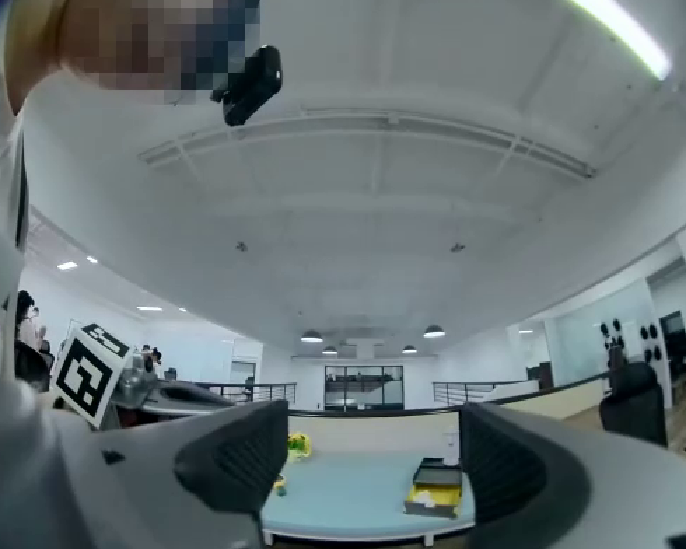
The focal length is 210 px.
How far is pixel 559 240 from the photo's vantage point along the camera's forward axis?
2209 millimetres

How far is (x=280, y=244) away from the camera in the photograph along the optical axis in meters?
3.884

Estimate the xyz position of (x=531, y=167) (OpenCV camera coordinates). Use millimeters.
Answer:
(2388, -1498, 1991)

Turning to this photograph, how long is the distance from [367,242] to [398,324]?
4.166 m

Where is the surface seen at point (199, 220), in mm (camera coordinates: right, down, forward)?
(-2307, -891, 3114)

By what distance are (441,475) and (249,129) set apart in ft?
10.053

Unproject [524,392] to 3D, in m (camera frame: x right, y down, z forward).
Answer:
(2.915, 1.892, 2.340)

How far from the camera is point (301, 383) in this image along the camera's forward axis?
7.658 metres

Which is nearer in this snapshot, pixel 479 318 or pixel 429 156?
pixel 429 156

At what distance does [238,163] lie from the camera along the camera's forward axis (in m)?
2.470

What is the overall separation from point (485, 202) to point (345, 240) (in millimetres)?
2375

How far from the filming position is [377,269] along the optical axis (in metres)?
4.382

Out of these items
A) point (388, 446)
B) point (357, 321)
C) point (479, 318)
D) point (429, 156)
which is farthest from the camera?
point (357, 321)

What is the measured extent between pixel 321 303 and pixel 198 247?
344.9 centimetres

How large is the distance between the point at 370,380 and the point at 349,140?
779.9 cm

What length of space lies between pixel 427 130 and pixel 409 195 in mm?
1053

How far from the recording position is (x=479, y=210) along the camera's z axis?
9.228 ft

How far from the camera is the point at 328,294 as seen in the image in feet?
17.837

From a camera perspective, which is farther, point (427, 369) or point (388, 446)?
point (427, 369)

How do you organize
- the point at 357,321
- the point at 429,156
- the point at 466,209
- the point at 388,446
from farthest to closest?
the point at 357,321 → the point at 466,209 → the point at 429,156 → the point at 388,446

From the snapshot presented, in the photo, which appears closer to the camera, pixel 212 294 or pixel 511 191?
pixel 511 191

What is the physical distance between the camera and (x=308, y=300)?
18.716 ft

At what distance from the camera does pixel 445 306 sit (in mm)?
5593
